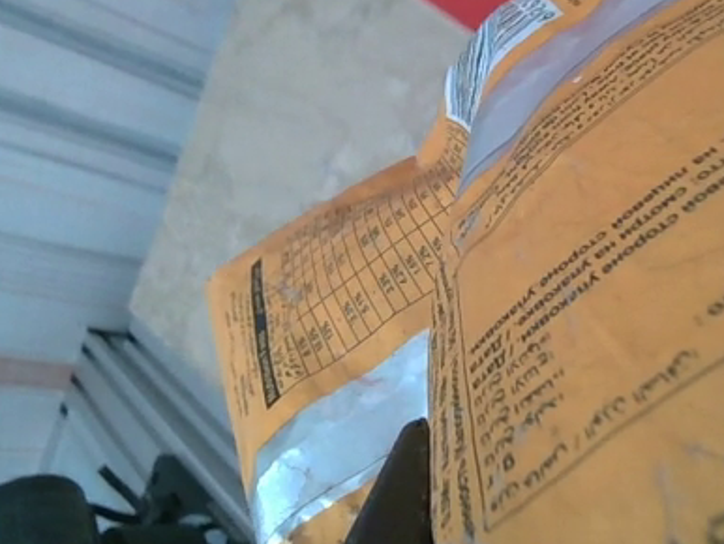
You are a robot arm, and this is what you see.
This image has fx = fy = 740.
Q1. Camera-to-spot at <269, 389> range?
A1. 4.9 inches

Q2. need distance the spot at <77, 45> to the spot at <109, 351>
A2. 10.6 inches

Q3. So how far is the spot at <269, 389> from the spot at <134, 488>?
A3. 20.0 inches

